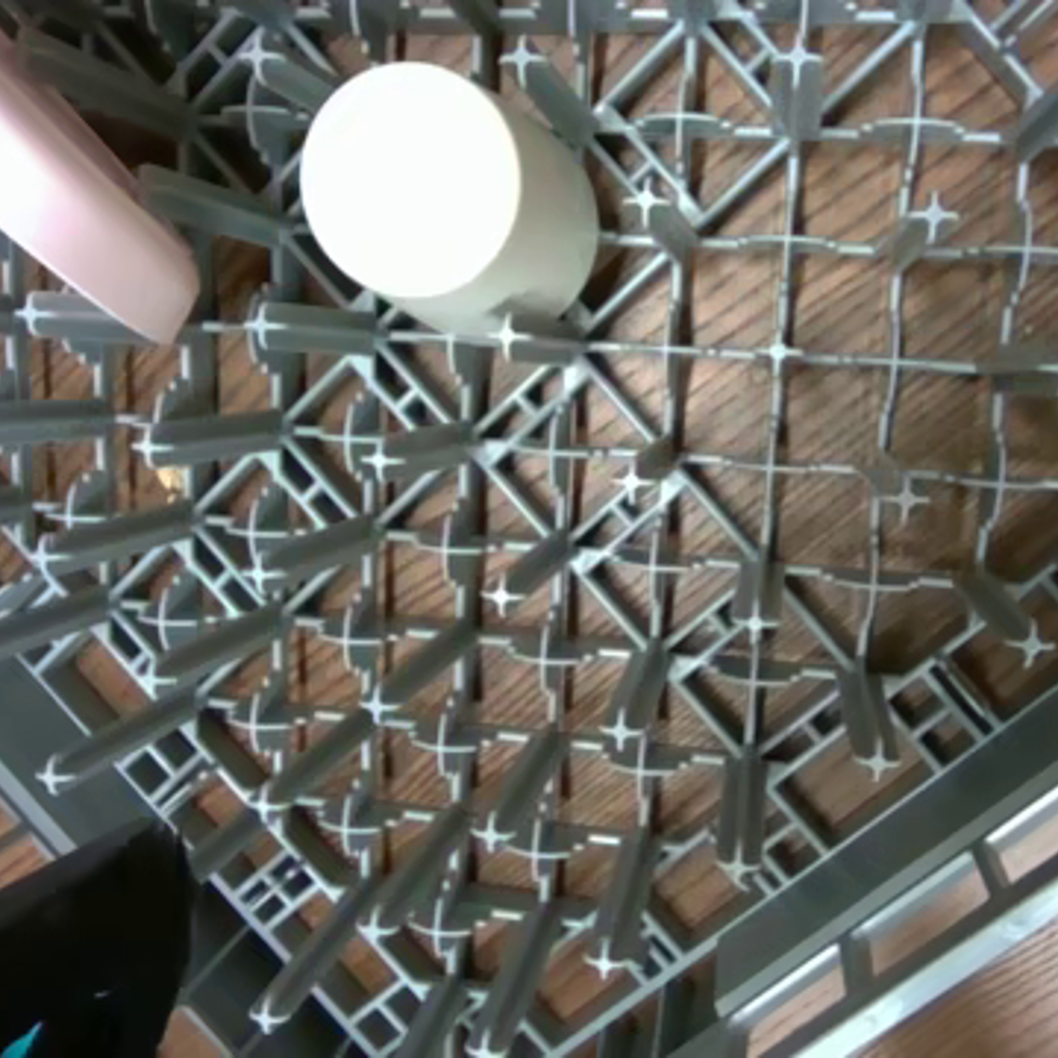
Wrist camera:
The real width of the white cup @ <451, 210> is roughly 0.056 m.
